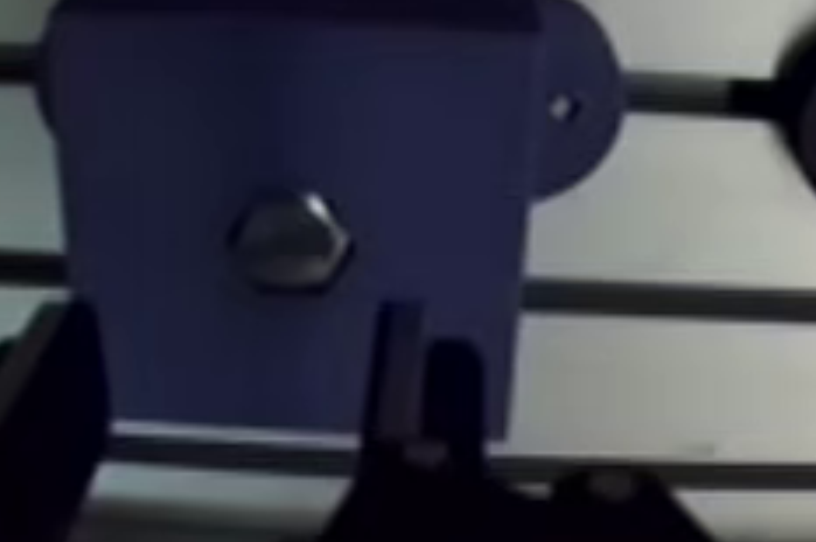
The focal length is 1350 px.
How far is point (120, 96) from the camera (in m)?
0.198
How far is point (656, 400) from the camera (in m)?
0.312
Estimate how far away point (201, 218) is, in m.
0.208
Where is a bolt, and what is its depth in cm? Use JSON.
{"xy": [288, 243], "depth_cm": 20.9}
